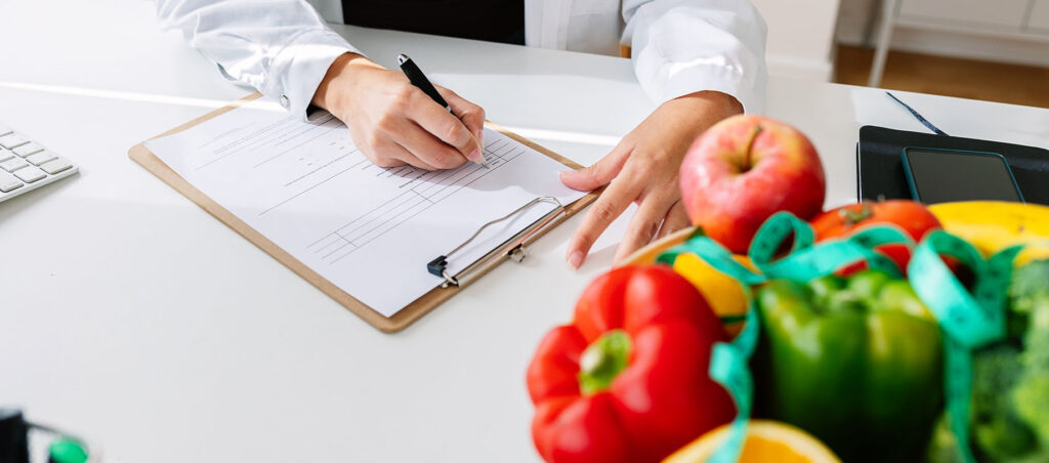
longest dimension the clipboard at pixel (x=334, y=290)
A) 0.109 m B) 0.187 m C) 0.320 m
C) 0.320 m
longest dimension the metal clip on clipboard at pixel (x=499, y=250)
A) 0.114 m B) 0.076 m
A) 0.114 m
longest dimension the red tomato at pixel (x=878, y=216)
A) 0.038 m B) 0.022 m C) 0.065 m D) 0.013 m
C) 0.065 m
